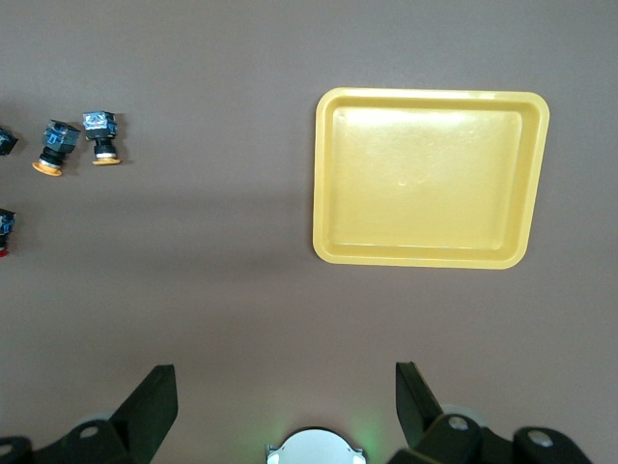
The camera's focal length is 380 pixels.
| the yellow tray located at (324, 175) from gripper fingertips | 17 in |
